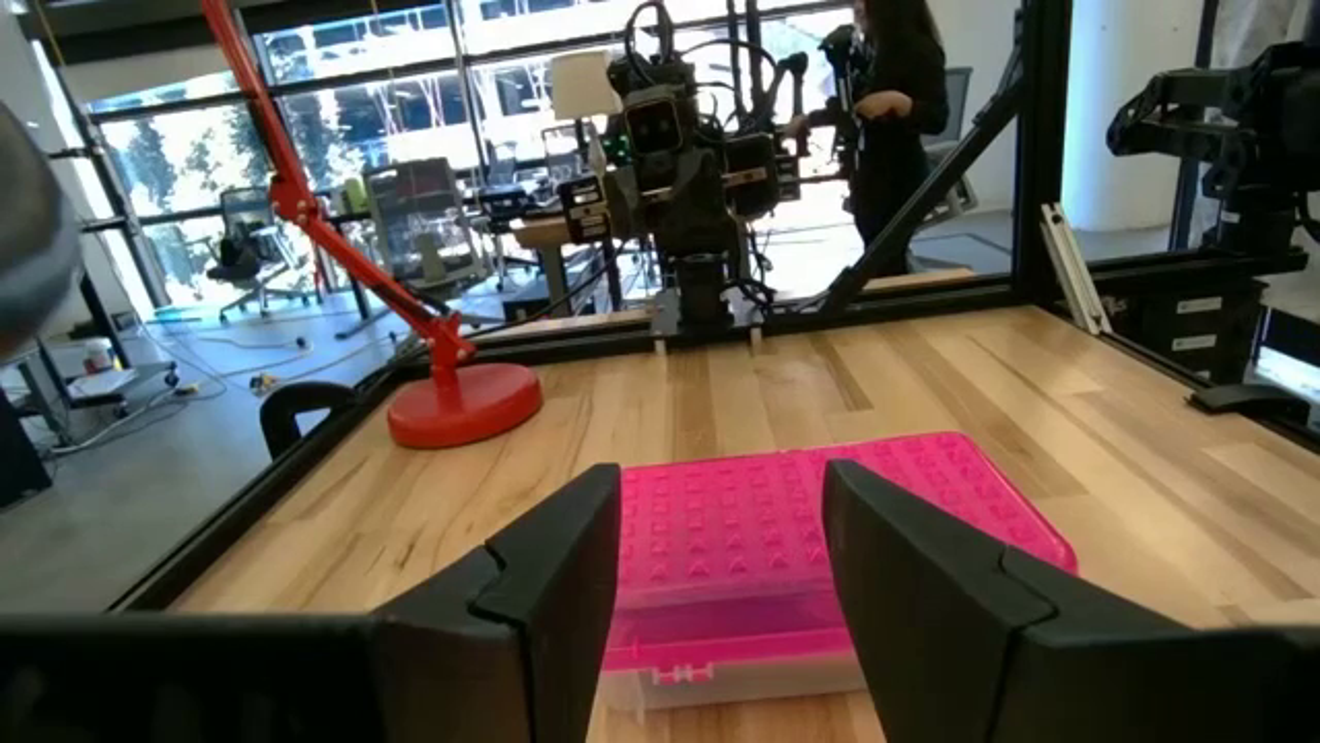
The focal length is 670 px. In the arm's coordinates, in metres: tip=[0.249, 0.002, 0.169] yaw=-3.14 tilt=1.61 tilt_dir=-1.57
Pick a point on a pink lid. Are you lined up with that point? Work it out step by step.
Pink lid: pixel (727, 599)
Going straight down, the gripper lands: below the picture
Error right in the picture ≈ -0.002 m
Error up in the picture ≈ 0.133 m
Picture right, in the arm's axes = (cos(yaw), sin(yaw)) = (cos(-3.14), sin(-3.14)) = (-1.000, -0.002)
Picture up, in the arm's axes = (-sin(yaw), cos(yaw)) = (0.002, -1.000)
Move = error right × picture right + error up × picture up = -0.002 × (-1.000, -0.002) + 0.133 × (0.002, -1.000) = (0.002, -0.133) m
Goal = tip + move = (0.249, 0.002) + (0.002, -0.133) = (0.251, -0.131) m
Length of the move = √(0.002² + (-0.133)²) = 0.133 m
Lined up (within 0.02 m)? 0.133 ≥ 0.02, so no
